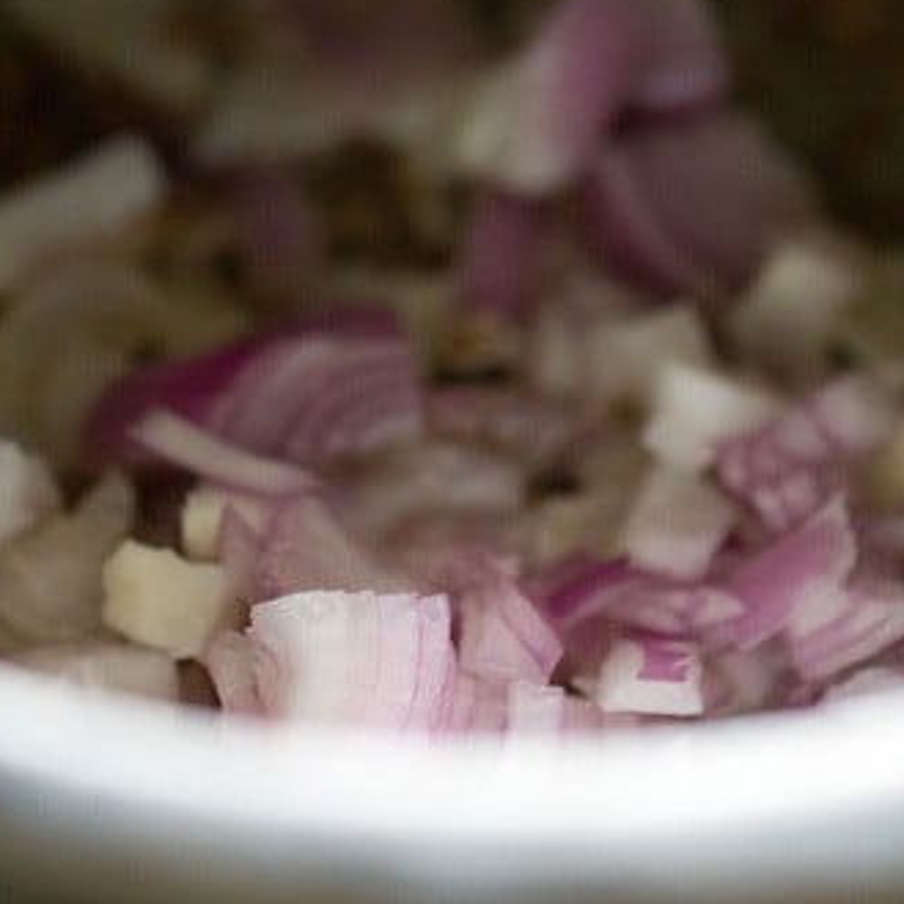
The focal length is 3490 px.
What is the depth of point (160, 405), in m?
0.209
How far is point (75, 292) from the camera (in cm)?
22.2
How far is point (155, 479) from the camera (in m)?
0.208
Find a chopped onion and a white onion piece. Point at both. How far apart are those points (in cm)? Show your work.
Chopped onion: at (281, 391), depth ≈ 21.0 cm
White onion piece: at (12, 234), depth ≈ 22.3 cm
Difference across the image ≈ 2.0 cm
Depth difference = 22.3 - 21.0 = 1.3 cm
Distance = √(difference across the image² + depth difference²) = √(2.0² + 1.3²) = 2.4 cm
